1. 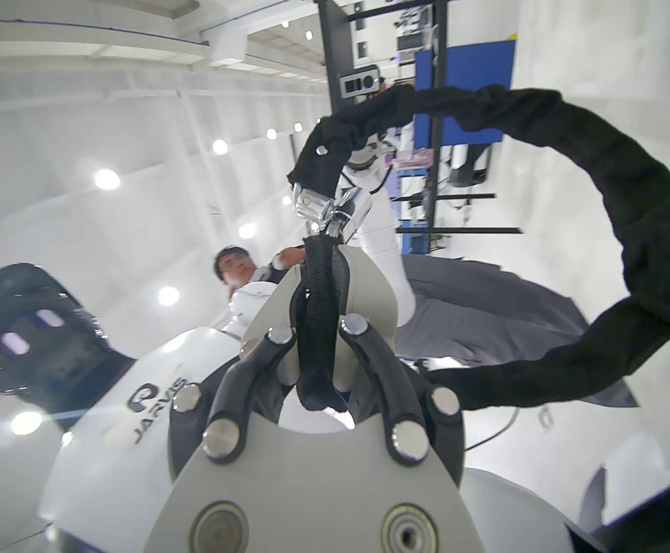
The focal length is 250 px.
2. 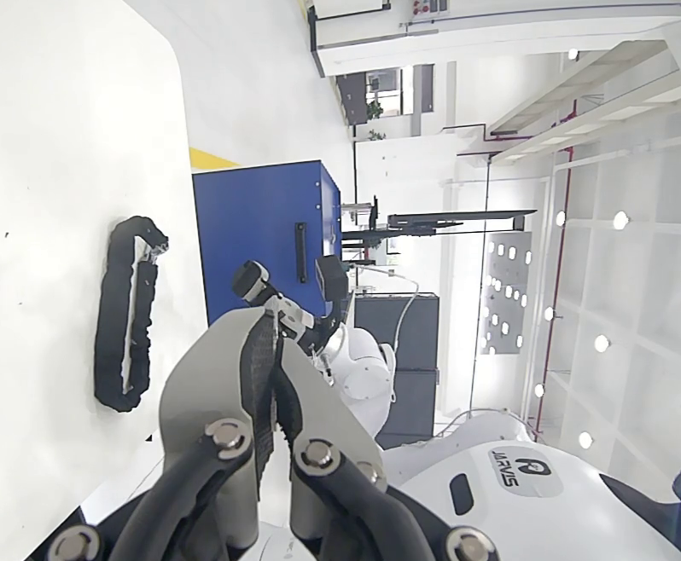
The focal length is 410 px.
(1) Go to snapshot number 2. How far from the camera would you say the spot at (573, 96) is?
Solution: 22.1 ft
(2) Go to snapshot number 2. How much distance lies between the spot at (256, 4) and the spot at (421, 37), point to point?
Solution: 8.3 ft
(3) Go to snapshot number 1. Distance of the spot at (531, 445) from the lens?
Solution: 4.7 ft
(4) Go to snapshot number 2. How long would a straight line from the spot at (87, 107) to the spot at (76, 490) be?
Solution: 1.4 ft
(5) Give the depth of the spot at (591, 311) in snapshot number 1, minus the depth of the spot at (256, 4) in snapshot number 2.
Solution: -10.5 ft
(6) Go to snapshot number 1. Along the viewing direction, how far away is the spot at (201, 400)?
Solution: 0.2 ft
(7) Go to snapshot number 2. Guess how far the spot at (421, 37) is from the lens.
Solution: 17.5 ft
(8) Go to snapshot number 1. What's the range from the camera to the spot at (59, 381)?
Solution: 1.0 ft
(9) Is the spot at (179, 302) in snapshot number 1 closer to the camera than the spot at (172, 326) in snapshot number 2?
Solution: no
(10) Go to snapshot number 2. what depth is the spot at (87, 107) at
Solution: 1.5 ft
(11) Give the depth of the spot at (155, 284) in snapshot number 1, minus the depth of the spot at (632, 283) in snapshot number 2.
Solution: -7.5 ft
